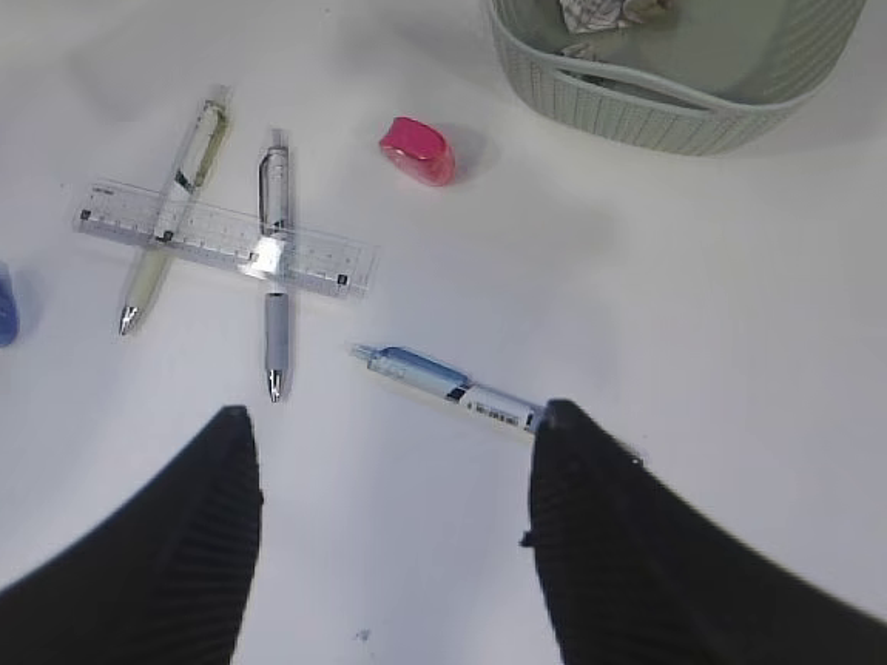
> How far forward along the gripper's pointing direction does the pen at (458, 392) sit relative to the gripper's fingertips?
Roughly 212 millimetres.
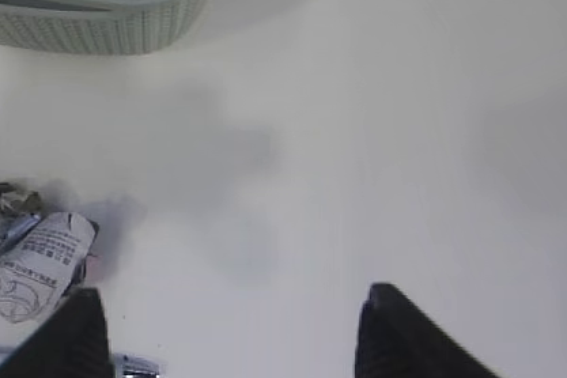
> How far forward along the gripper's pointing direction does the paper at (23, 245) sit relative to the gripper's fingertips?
Roughly 157 millimetres.
